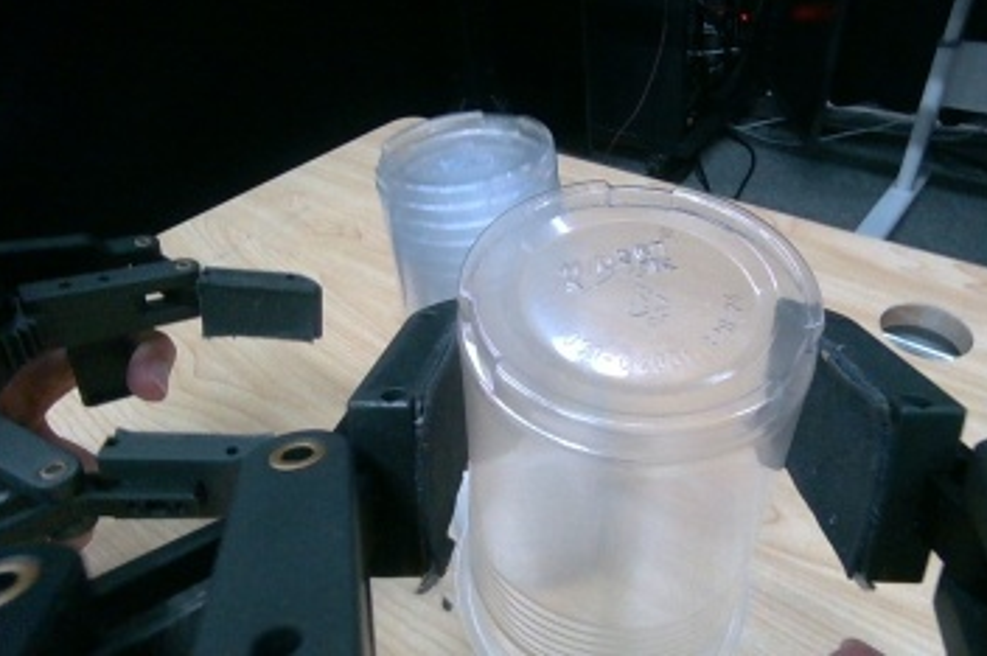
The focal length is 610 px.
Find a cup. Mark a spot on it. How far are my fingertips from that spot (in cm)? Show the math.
Where the fingertips would meet: pixel (610, 365), depth: about 11.2 cm
Cup: pixel (640, 329), depth: about 8.4 cm
Forward = object depth - fingertip depth = 8.4 - 11.2 = -2.8 cm
Right of the fingertips: about 0.2 cm
Down from the fingertips: about -0.7 cm
Distance = sqrt(forward^2 + right^2 + down^2) = sqrt((-2.8)^2 + 0.2^2 + (-0.7)^2) = 2.9 cm
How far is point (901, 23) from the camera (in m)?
1.764
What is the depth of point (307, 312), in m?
0.224
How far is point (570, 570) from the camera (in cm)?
9.0
